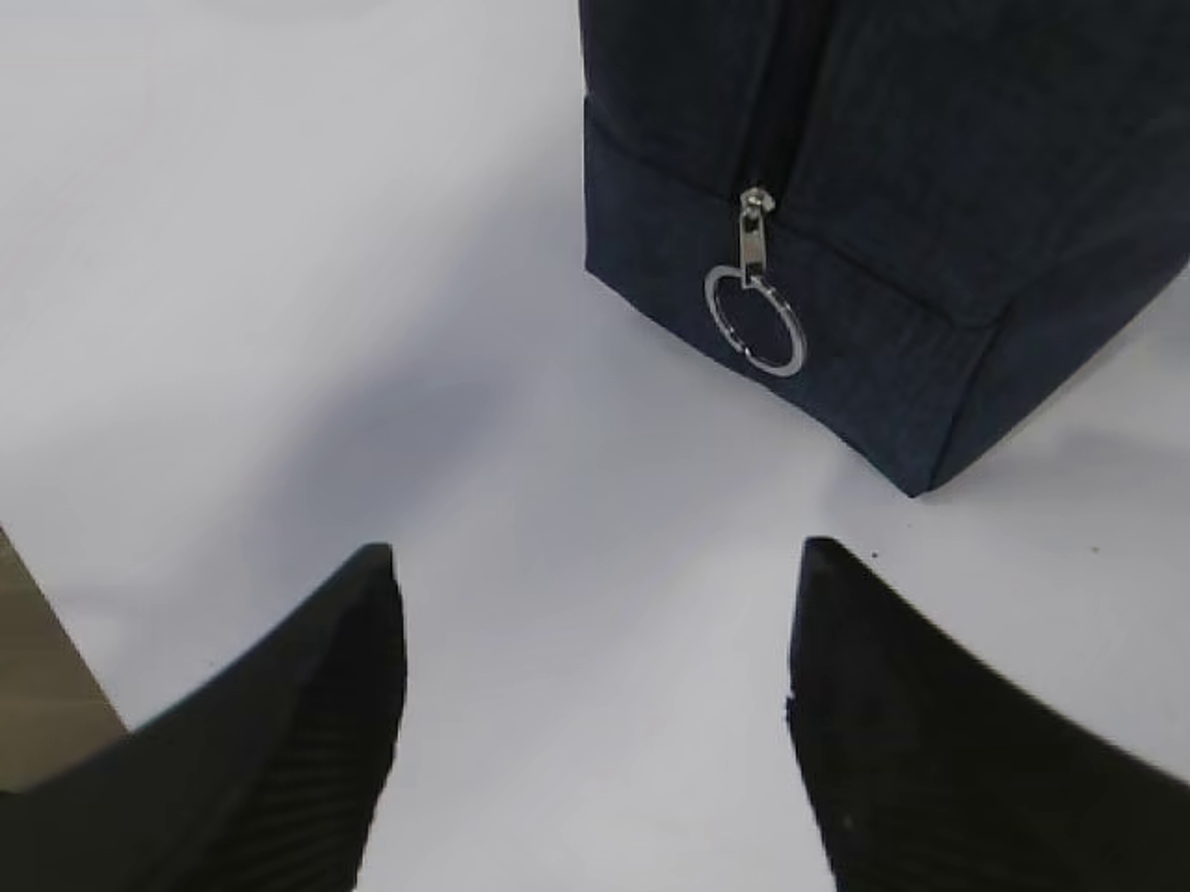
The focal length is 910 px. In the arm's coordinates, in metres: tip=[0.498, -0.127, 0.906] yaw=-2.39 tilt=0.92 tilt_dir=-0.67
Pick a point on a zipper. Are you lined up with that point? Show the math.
Zipper: at (770, 153)
Spot straight below the gripper: (687, 744)
Offset right in the image ~ 0.034 m
Offset up in the image ~ 0.095 m
Image right, in the arm's axes = (cos(yaw), sin(yaw)) = (cos(-2.39), sin(-2.39)) = (-0.731, -0.683)
Image up, in the arm's axes = (-sin(yaw), cos(yaw)) = (0.683, -0.731)
Move = offset right * image right + offset up * image up = 0.034 * (-0.731, -0.683) + 0.095 * (0.683, -0.731) = (0.040, -0.093) m
Goal = tip + move = (0.498, -0.127) + (0.040, -0.093) = (0.538, -0.220) m
Length of the move = sqrt(0.040**2 + (-0.093)**2) = 0.101 m
Lined up (within 0.02 m)? 0.101 >= 0.02, so no
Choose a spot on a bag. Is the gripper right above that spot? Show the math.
Bag: at (899, 209)
Spot straight below the gripper: (687, 744)
Offset right in the image ~ 0.055 m
Offset up in the image ~ 0.077 m
Image right, in the arm's axes = (cos(yaw), sin(yaw)) = (cos(-2.39), sin(-2.39)) = (-0.731, -0.683)
Image up, in the arm's axes = (-sin(yaw), cos(yaw)) = (0.683, -0.731)
Move = offset right * image right + offset up * image up = 0.055 * (-0.731, -0.683) + 0.077 * (0.683, -0.731) = (0.012, -0.094) m
Goal = tip + move = (0.498, -0.127) + (0.012, -0.094) = (0.510, -0.221) m
Length of the move = sqrt(0.012**2 + (-0.094)**2) = 0.095 m
Lined up (within 0.02 m)? 0.095 >= 0.02, so no
